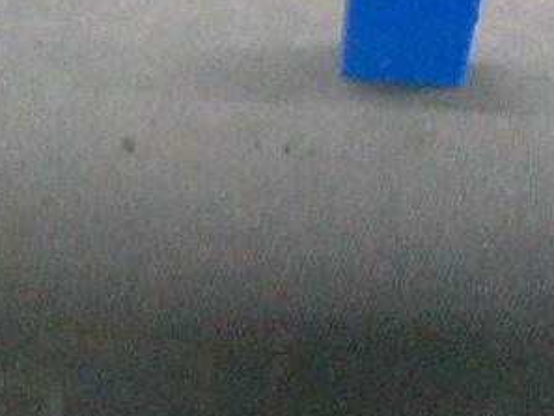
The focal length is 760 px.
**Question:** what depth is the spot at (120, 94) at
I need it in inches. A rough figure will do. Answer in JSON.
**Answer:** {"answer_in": 10}

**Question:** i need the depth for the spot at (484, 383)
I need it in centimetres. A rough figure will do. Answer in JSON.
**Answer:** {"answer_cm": 20}

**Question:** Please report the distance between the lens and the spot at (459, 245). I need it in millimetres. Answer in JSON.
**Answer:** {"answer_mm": 195}

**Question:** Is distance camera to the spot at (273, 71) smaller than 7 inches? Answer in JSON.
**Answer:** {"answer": false}

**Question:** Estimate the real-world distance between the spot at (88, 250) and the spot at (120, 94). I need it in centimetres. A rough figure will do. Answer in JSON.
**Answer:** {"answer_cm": 8}

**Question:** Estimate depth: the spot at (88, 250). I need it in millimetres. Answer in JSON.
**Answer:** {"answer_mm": 194}

